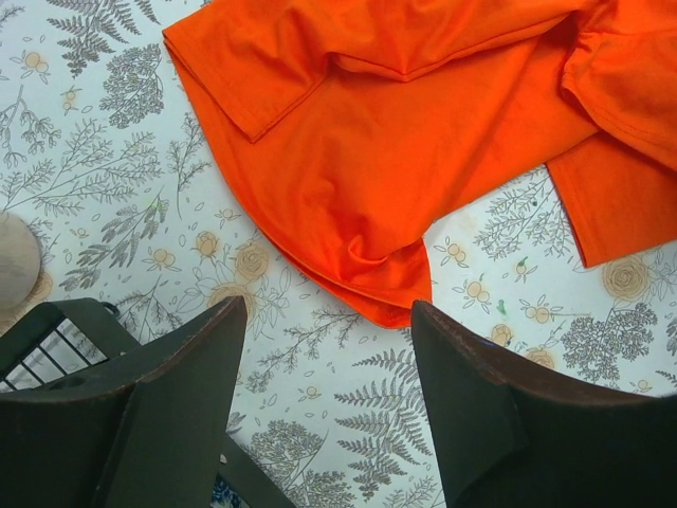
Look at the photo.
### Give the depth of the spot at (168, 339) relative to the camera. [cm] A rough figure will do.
Approx. 10cm

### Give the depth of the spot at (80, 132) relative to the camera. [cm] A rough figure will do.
Approx. 34cm

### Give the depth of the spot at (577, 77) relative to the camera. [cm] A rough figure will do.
Approx. 32cm

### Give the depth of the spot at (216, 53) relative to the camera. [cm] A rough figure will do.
Approx. 33cm

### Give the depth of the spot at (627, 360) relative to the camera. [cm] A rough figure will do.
Approx. 34cm

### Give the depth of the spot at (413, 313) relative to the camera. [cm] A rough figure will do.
Approx. 15cm

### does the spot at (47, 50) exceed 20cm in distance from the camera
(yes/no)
Yes

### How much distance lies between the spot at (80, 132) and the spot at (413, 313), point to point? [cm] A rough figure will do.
Approx. 32cm

